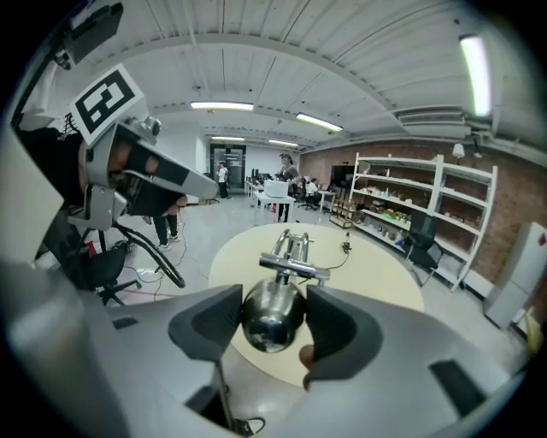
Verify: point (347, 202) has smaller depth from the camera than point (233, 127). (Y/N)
Y.
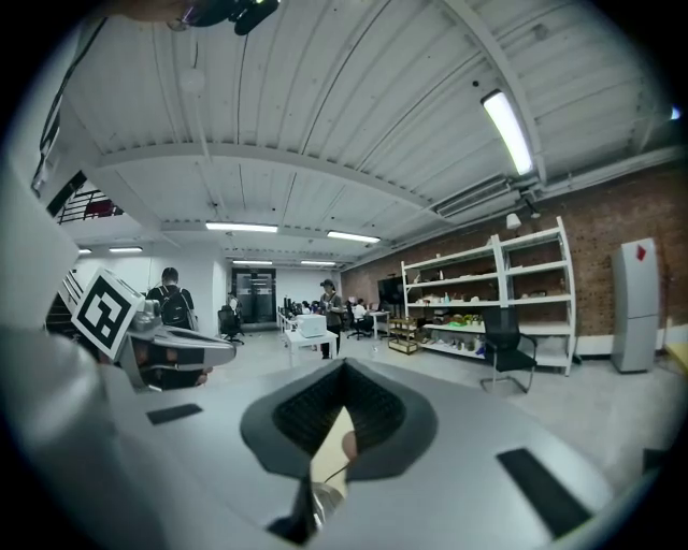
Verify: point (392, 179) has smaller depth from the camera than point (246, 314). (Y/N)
Y.
